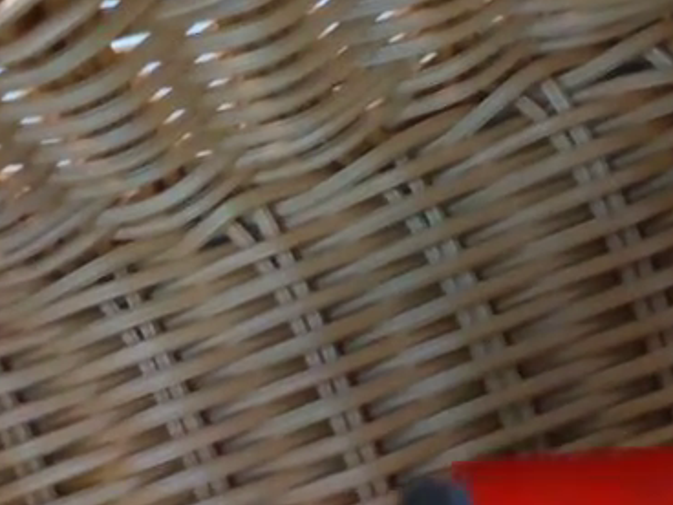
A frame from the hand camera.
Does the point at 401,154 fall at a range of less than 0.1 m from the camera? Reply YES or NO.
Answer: NO.
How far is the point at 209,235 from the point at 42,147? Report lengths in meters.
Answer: 0.029 m.
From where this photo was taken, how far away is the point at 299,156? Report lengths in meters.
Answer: 0.165 m.
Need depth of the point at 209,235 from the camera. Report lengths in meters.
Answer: 0.168 m.
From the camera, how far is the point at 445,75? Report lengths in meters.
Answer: 0.159 m.
